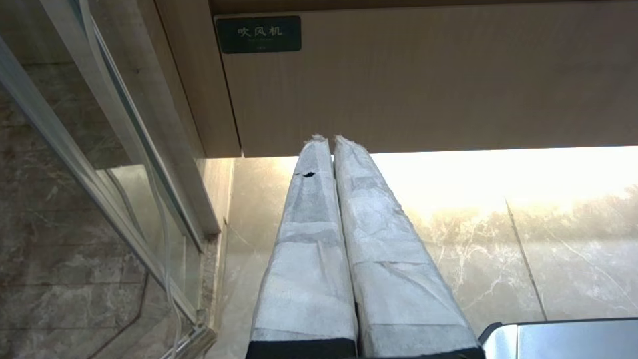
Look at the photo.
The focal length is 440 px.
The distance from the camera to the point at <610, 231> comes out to 0.88 m.
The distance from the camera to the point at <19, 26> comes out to 0.28 m.
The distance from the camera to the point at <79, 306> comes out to 0.71 m.
